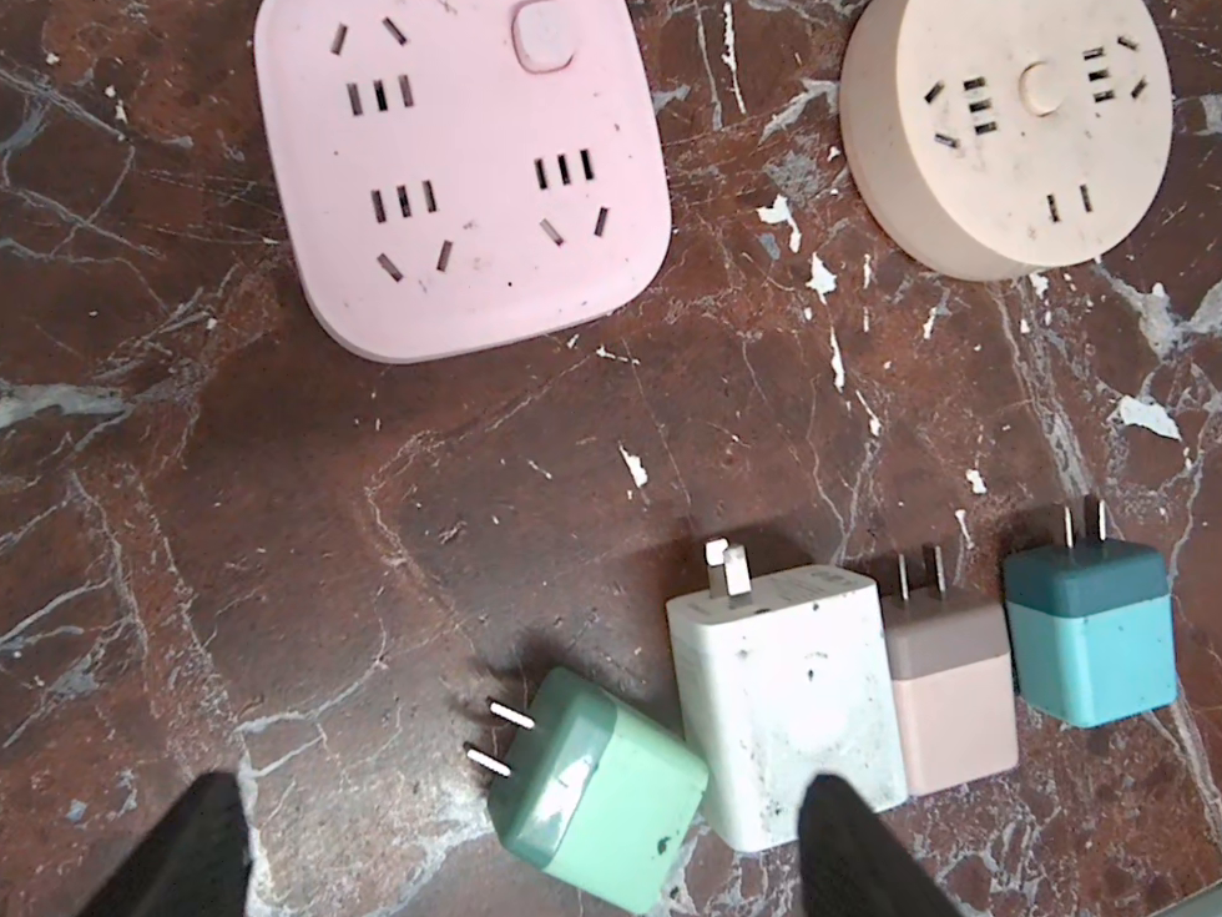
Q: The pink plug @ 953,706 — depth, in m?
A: about 0.239 m
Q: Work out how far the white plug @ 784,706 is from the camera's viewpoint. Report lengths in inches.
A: about 8.7 in
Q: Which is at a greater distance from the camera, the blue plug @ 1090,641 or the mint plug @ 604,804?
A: the blue plug
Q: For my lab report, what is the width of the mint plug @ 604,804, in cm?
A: about 5.0 cm
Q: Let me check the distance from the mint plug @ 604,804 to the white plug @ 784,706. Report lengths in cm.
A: about 5.3 cm
